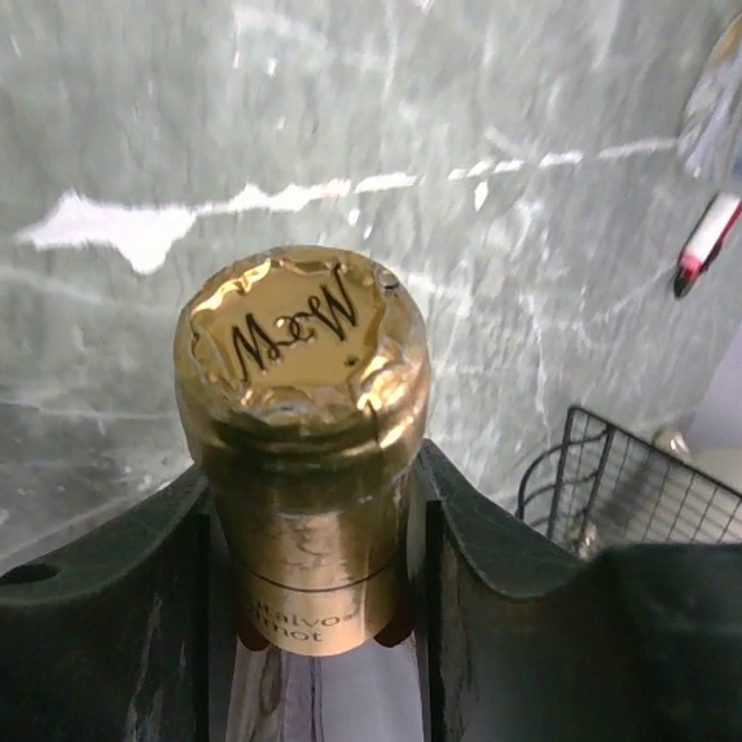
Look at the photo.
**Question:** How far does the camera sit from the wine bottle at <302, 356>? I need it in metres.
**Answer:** 0.081 m

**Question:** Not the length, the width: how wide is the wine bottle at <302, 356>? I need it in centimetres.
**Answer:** 2.9 cm

